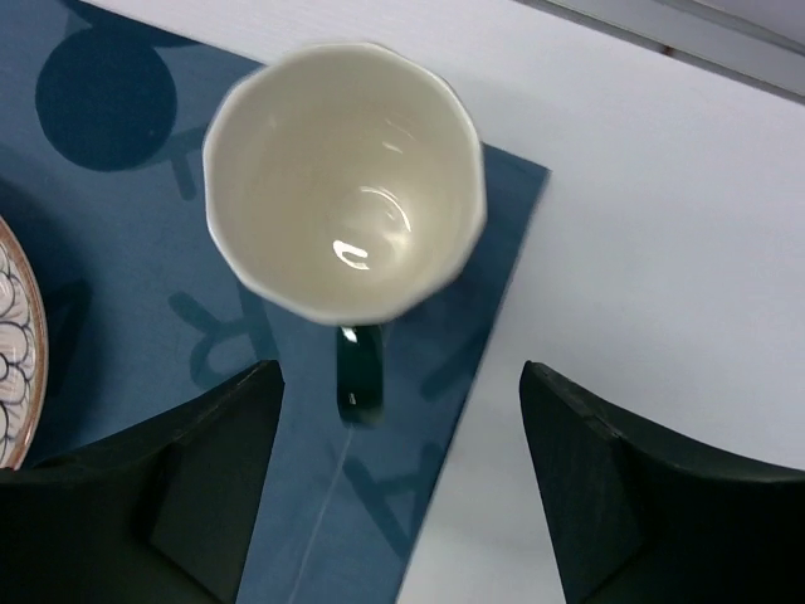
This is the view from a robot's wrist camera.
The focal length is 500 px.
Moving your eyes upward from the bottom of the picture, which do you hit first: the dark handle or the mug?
the dark handle
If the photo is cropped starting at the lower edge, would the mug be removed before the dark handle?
no
